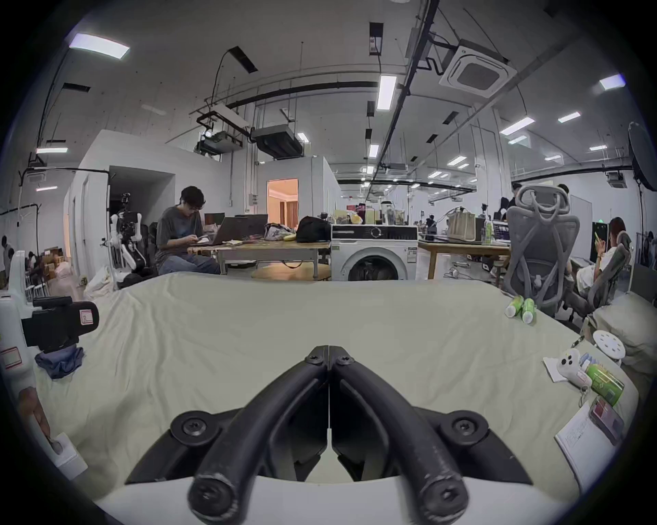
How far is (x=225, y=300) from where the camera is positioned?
67.4 cm

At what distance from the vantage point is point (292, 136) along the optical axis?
187.88 inches

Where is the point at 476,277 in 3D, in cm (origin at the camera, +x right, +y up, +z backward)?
(267.0, -27.1, -285.7)

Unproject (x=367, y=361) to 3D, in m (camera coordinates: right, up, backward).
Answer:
(0.082, -0.206, -0.368)

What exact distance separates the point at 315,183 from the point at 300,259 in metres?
5.265

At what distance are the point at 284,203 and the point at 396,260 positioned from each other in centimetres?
619.4

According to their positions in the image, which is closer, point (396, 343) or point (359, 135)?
point (396, 343)

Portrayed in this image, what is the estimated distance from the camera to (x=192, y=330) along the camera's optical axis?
17.42 inches

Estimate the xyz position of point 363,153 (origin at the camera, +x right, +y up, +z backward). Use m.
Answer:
(1.476, 4.582, -7.268)

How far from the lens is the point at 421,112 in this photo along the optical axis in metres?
5.103

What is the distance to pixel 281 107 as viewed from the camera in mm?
5101

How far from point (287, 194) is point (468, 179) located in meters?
7.546

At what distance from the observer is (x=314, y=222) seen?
4.036 feet

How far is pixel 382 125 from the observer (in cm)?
634.8

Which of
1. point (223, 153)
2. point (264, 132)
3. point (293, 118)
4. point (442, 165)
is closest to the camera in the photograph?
point (264, 132)

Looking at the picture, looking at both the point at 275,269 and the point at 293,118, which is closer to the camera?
the point at 275,269

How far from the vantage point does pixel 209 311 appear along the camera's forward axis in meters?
0.570

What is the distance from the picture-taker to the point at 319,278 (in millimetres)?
1399

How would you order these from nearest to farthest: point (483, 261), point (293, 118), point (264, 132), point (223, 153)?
point (483, 261), point (264, 132), point (223, 153), point (293, 118)

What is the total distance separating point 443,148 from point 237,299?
898.1 centimetres

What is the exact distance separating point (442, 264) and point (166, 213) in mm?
4691

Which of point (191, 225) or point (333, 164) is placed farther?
point (333, 164)

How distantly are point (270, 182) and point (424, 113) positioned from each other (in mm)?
6139
